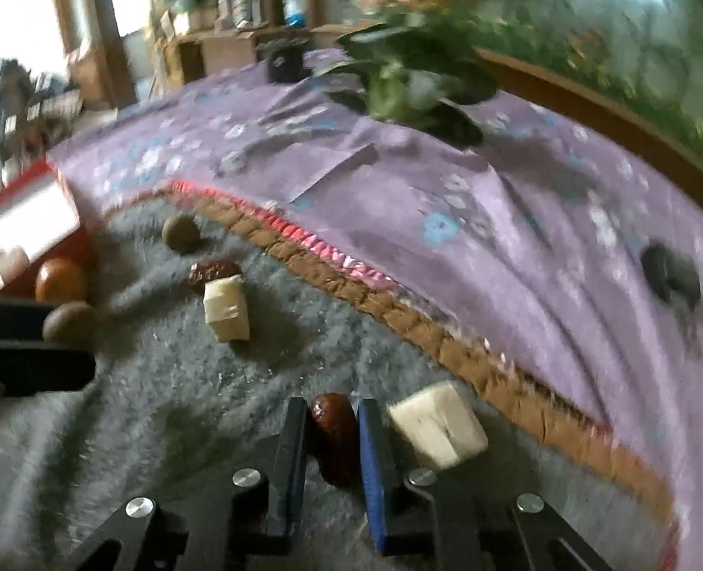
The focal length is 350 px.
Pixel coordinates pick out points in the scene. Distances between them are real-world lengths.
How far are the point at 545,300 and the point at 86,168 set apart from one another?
43.9cm

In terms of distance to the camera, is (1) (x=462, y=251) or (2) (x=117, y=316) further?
(1) (x=462, y=251)

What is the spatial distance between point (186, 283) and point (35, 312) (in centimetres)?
7.9

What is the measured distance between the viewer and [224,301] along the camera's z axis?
136 millimetres

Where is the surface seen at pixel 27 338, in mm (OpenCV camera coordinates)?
(-127, 17, 93)

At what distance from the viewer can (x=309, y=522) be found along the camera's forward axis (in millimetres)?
100

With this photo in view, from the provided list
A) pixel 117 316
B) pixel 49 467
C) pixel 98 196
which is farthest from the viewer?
pixel 98 196

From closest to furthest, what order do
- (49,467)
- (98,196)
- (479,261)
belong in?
1. (49,467)
2. (479,261)
3. (98,196)

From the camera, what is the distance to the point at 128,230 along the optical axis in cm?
19.5

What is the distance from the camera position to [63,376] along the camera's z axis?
0.087 m

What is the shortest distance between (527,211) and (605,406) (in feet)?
0.485

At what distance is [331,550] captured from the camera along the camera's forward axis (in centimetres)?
9.3

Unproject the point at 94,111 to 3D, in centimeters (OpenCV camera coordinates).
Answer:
(-282.2, -208.9, 283.8)

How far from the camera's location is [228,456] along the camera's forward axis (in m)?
0.114

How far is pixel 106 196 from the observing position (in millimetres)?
246

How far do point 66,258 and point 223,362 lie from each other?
12.6 centimetres

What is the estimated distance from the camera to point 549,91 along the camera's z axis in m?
0.854

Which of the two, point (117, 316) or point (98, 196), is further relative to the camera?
point (98, 196)

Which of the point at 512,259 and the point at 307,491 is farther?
the point at 512,259

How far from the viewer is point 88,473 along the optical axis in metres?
0.099

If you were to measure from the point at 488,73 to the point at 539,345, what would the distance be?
0.239 metres

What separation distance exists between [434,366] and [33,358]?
150 mm

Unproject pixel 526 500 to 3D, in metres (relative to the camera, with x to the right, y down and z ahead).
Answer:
(0.042, 0.048, 0.063)
